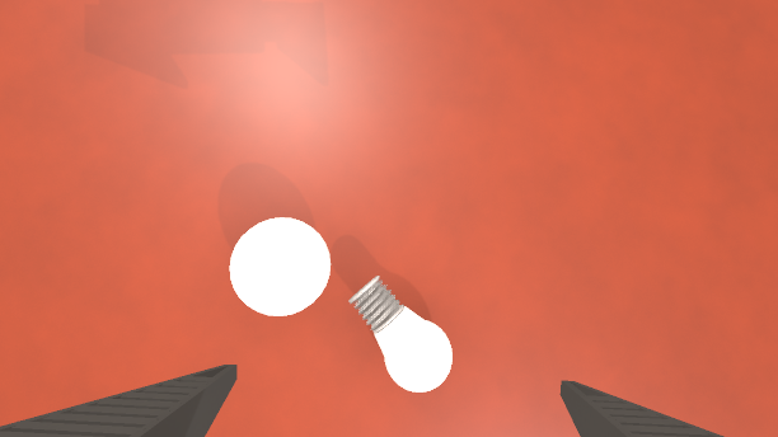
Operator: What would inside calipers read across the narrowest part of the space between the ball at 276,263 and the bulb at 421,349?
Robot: roughly 17mm
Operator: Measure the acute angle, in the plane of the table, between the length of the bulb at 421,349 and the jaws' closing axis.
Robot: roughly 47 degrees
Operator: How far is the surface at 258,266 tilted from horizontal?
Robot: roughly 12 degrees
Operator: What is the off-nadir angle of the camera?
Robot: roughly 7 degrees
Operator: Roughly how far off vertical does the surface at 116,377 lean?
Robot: roughly 90 degrees
